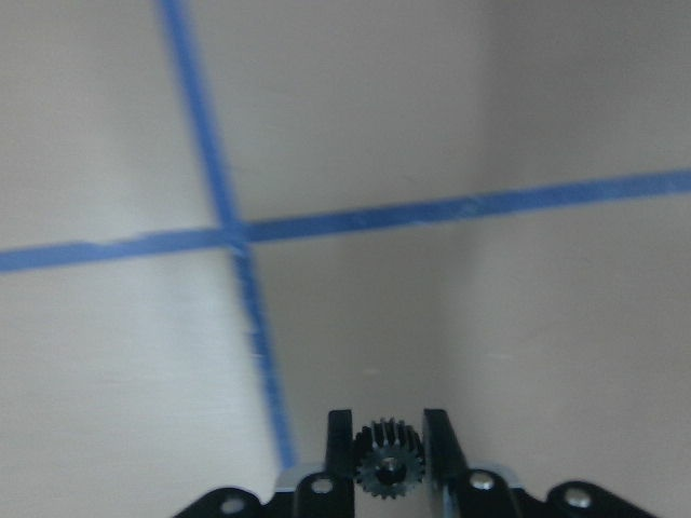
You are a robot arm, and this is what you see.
Question: distance camera point x=672, y=288
Answer: 232 millimetres

Question: Tell me how far it is between point x=415, y=435 and point x=672, y=288.
Answer: 166 millimetres

Question: Pick the nearer of point x=310, y=298 and point x=415, y=435.
Answer: point x=415, y=435

Question: What distance separates point x=382, y=449 from the camera?
Answer: 132 millimetres

Question: the depth at point x=214, y=302?
Answer: 233 millimetres

Question: distance from camera to point x=514, y=78?
Answer: 202 millimetres

